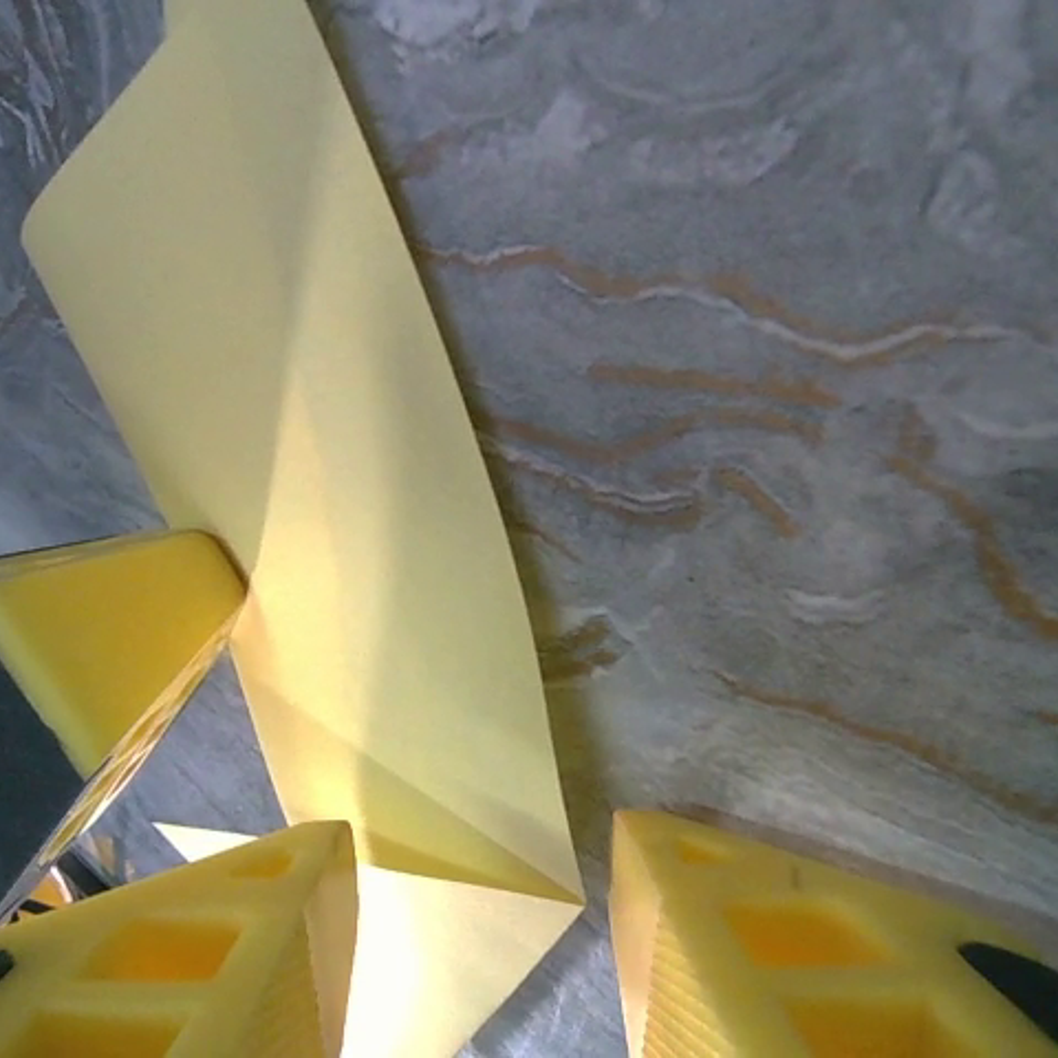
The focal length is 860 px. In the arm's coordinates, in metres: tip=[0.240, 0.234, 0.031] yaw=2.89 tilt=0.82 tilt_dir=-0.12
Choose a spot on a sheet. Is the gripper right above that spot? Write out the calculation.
Sheet: at (318, 441)
Spot straight below the gripper: (591, 768)
Error right in the picture ≈ -0.045 m
Error up in the picture ≈ 0.030 m
Picture right, in the arm's axes = (cos(yaw), sin(yaw)) = (cos(2.89), sin(2.89)) = (-0.969, 0.249)
Picture up, in the arm's axes = (-sin(yaw), cos(yaw)) = (-0.249, -0.969)
Move = error right × picture right + error up × picture up = -0.045 × (-0.969, 0.249) + 0.030 × (-0.249, -0.969) = (0.036, -0.040) m
New position = tip + move = (0.240, 0.234) + (0.036, -0.040) = (0.276, 0.194) m
Length of the move = √(0.036² + (-0.040)²) = 0.054 m
Lined up (within 0.02 m)? 0.054 ≥ 0.02, so no
